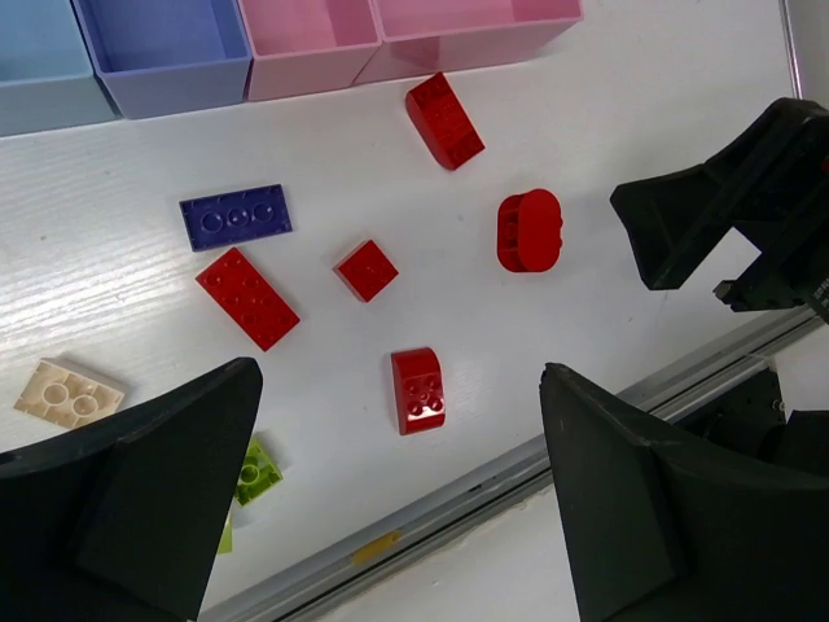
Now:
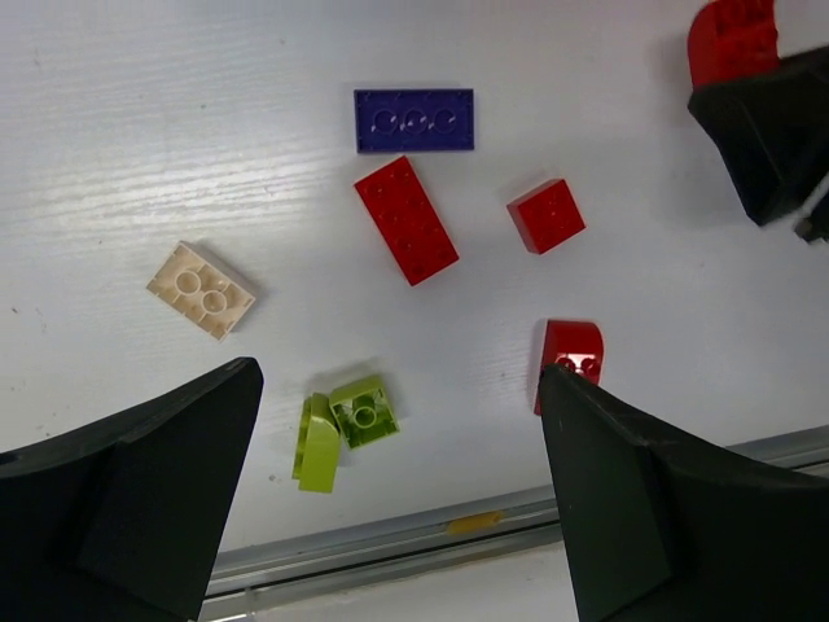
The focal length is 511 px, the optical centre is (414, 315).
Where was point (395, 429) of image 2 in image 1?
[279, 478]
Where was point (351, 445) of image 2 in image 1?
[242, 502]
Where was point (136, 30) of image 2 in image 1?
out of view
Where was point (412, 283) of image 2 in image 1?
[264, 349]
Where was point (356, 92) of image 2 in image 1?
[181, 203]
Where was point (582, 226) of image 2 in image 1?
[395, 272]
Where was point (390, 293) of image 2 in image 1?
hidden
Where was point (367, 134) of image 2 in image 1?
[198, 235]
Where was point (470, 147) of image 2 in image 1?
[289, 229]
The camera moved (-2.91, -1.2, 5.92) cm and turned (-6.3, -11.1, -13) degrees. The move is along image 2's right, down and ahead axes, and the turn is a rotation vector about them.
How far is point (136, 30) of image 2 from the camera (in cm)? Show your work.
In image 1: out of view, so can't triangulate
Estimated depth ~ 24.8 cm
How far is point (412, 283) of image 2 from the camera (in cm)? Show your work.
In image 1: (264, 349)
Lens distortion: small
With the camera's turn undone = (264, 349) rotated by (6.3, 11.1, 13) degrees = (369, 270)
Parallax in x = 369 - 412 = -43 px
Pixels from centre = 369 - 414 = -45 px
Depth = (focal length * move right - pixels from centre * move ahead) / parallax = (511 * (-2.91) - (-45) * 5.92) / (-43) = (-1487.01 - (-266.4)) / (-43) = -1220.61 / (-43) = 28.4 cm
